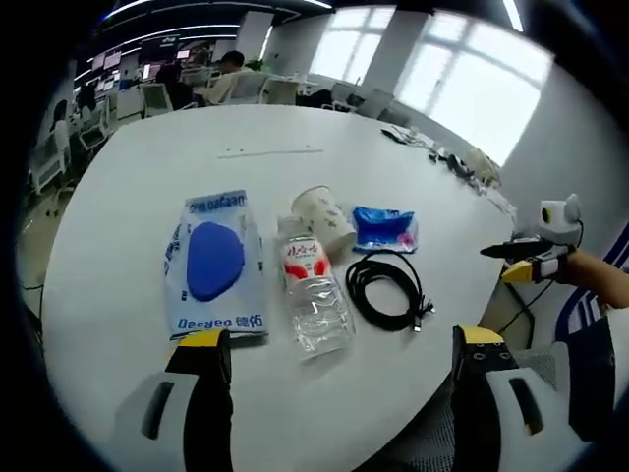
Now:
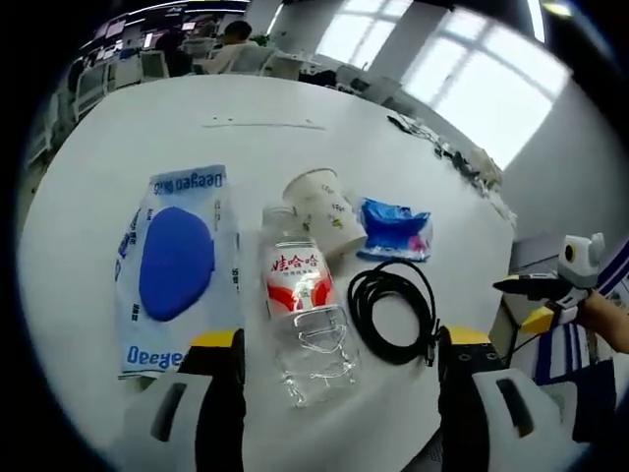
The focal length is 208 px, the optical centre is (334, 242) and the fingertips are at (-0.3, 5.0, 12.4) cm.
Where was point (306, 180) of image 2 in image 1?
[307, 195]
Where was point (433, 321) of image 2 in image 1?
[420, 297]
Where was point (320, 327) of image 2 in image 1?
[324, 301]
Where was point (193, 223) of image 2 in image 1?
[225, 233]
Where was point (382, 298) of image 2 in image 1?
[374, 281]
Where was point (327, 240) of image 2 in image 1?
[325, 237]
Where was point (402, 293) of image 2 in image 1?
[391, 277]
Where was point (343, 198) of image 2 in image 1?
[336, 206]
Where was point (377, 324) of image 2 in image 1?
[370, 299]
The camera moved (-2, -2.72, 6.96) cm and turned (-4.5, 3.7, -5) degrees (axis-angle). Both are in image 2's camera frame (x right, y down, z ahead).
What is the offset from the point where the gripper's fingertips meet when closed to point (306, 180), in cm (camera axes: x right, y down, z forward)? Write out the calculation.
Same point in image 1: (307, 195)
Lens distortion: small
With the camera's turn undone = (307, 195) rotated by (4.5, -3.7, 5) degrees = (298, 174)
Shift in x = 298 − 306 = -8 px, too small to triangulate
Depth by eye ≈ 19.6 cm
Right of the camera ≈ -2.8 cm
Down from the camera ≈ -6.1 cm
From the fingertips = (right, down, depth) − fingertips = (-2.8, -6.1, 19.6) − (-0.3, 5.0, 12.4) = (-2.5, -11.1, 7.2) cm
Between the fingers? no
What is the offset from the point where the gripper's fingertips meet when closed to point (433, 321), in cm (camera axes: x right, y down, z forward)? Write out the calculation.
Same point in image 1: (420, 297)
Lens distortion: too large to triangulate
Depth by eye ≈ 21.6 cm
Right of the camera ≈ 11.8 cm
Down from the camera ≈ 9.3 cm
From the fingertips = (right, down, depth) − fingertips = (11.8, 9.3, 21.6) − (-0.3, 5.0, 12.4) = (12.1, 4.3, 9.2) cm
Between the fingers? no
